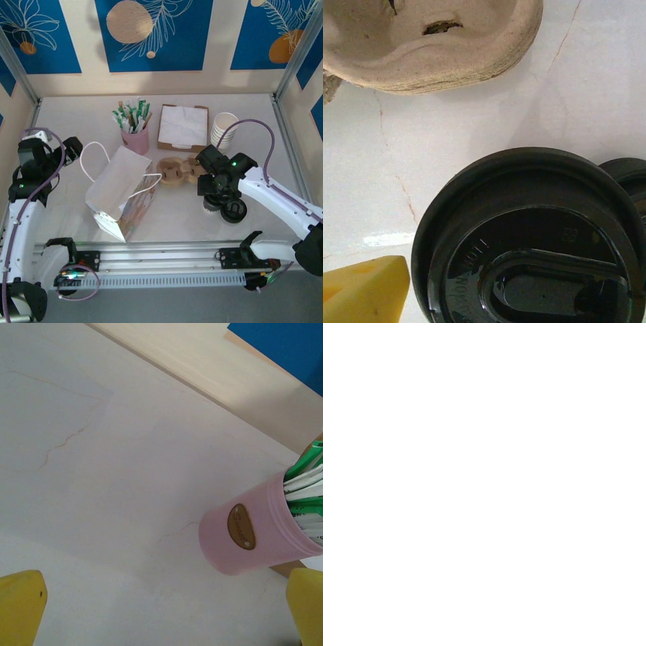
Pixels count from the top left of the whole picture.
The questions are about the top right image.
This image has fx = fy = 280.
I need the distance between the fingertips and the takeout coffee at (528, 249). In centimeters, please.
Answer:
Around 1.1 centimetres.
